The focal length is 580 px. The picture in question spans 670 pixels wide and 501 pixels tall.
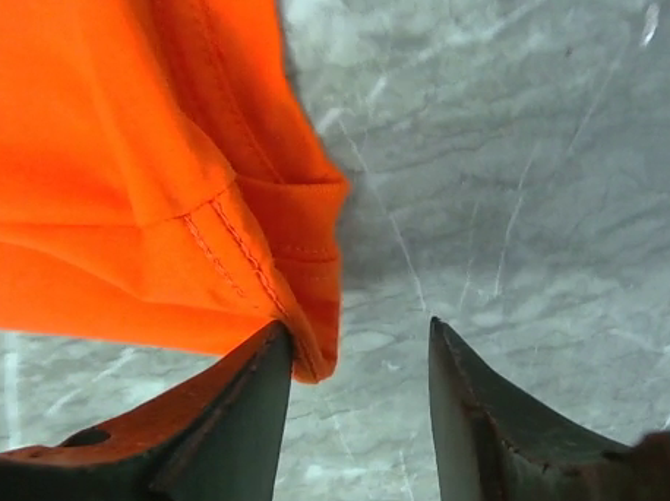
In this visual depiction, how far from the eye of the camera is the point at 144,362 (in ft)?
0.651

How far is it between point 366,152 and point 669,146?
85mm

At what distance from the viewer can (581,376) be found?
0.628 feet

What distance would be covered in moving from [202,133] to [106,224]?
0.042 m

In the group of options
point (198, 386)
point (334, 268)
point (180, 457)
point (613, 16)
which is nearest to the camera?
point (180, 457)

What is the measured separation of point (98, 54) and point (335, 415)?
0.443 ft

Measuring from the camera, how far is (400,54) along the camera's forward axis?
5.88 inches

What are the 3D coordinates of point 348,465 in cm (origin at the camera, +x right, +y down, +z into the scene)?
(0.5, 8.1, 21.5)

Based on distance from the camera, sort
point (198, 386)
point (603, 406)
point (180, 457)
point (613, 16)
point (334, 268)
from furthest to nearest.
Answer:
point (603, 406), point (334, 268), point (613, 16), point (198, 386), point (180, 457)

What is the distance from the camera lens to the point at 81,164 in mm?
163

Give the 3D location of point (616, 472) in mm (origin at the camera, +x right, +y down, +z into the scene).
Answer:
(19, 15, 37)

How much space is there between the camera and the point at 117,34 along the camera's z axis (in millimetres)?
142

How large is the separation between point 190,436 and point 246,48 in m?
0.103

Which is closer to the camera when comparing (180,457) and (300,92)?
(180,457)

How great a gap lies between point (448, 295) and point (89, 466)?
5.49 inches

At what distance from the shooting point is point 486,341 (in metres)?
0.187

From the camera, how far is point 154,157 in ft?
0.504

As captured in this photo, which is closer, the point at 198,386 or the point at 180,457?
the point at 180,457

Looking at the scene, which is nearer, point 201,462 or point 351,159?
point 201,462

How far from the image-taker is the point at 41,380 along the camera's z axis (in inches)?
8.01

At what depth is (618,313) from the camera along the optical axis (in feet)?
0.590

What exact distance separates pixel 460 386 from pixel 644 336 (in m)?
0.119

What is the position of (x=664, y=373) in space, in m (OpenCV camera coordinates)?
(0.114, 0.043, 0.189)
